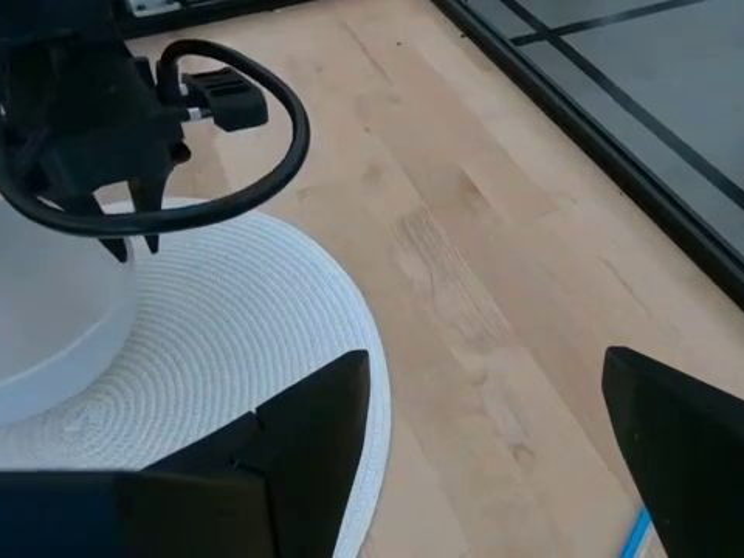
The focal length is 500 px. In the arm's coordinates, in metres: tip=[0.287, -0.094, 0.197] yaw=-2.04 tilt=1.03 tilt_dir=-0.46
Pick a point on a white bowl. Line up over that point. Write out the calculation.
White bowl: pixel (36, 287)
Where the gripper would land: (457, 547)
Error right in the image ≈ -0.287 m
Error up in the image ≈ 0.155 m
Image right, in the arm's axes = (cos(yaw), sin(yaw)) = (cos(-2.04), sin(-2.04)) = (-0.452, -0.892)
Image up, in the arm's axes = (-sin(yaw), cos(yaw)) = (0.892, -0.452)
Move = error right × image right + error up × image up = -0.287 × (-0.452, -0.892) + 0.155 × (0.892, -0.452) = (0.268, 0.186) m
Goal = tip + move = (0.287, -0.094) + (0.268, 0.186) = (0.555, 0.092) m
Length of the move = √(0.268² + 0.186²) = 0.326 m
Lined up already (within 0.02 m)? 0.326 ≥ 0.02, so no
